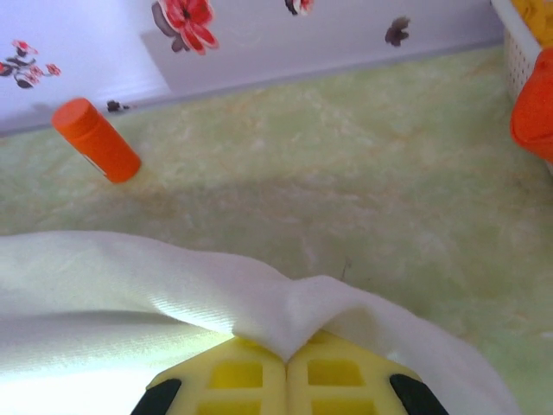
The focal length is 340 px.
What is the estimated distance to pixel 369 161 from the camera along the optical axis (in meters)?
0.385

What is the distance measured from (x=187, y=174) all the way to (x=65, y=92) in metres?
0.323

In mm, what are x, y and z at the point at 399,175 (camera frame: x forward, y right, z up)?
(365, 131, 36)

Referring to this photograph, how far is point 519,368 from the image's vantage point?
0.248m

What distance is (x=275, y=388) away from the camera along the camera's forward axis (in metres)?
0.060

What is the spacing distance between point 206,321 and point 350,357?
38 mm

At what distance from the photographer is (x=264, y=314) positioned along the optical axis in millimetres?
82

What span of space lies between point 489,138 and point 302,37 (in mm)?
283

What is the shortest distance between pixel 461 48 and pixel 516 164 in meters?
0.215

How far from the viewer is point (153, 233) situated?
405 mm

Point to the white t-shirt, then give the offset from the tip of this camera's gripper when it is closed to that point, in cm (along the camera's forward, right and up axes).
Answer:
(130, 293), offset (1.1, -4.8, 1.0)

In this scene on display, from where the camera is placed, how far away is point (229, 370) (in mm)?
72

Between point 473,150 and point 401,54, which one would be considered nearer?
point 473,150

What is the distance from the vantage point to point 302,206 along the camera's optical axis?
14.72 inches

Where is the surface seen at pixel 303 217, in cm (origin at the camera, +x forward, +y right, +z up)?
(36.6, 2.7, -1.0)

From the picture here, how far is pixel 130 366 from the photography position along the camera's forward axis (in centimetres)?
10.3

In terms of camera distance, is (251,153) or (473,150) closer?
(473,150)

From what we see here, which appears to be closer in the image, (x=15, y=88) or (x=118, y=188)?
(x=118, y=188)
